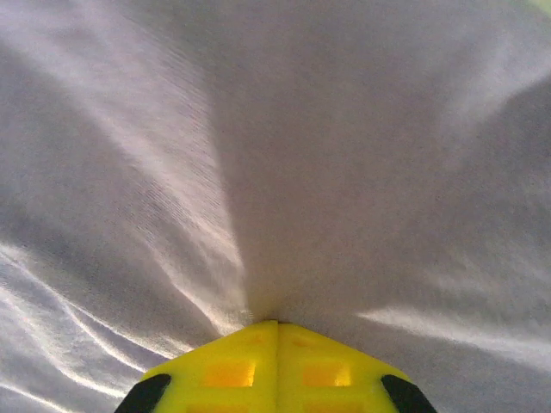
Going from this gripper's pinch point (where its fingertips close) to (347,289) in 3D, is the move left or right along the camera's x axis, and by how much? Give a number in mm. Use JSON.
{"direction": "right", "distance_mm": 17}

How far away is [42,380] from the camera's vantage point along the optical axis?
12.6cm

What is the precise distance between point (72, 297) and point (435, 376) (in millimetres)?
108

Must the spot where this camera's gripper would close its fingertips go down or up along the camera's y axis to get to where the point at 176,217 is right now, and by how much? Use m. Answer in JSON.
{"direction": "up", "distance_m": 0.034}

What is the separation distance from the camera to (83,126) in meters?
0.074

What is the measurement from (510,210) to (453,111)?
2.5 centimetres

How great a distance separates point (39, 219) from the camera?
0.290ft

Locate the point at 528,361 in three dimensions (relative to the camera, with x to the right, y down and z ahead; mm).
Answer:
(66, 40, 87)

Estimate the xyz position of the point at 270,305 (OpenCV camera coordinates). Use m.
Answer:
(-0.001, 0.026, 0.091)

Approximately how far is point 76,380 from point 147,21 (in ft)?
0.410

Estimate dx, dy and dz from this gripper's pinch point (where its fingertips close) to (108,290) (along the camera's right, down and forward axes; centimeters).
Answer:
(-4.9, -1.3, 0.4)

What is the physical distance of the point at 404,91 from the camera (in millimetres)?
61

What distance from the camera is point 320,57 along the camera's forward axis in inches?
2.38

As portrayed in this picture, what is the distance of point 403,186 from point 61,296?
0.332ft

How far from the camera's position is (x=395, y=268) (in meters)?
0.079

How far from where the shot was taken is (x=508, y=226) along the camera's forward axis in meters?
0.070

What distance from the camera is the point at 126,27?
63 mm

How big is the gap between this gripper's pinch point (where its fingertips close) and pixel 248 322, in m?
0.009

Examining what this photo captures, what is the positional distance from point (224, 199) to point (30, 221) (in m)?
0.055

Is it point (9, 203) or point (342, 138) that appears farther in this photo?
point (9, 203)

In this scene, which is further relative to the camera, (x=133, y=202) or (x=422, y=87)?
(x=133, y=202)

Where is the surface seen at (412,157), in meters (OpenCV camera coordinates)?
(0.027, -0.010, 0.066)

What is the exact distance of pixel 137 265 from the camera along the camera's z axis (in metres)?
0.091

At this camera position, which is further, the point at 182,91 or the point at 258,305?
the point at 258,305

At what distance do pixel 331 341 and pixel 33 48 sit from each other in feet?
0.291
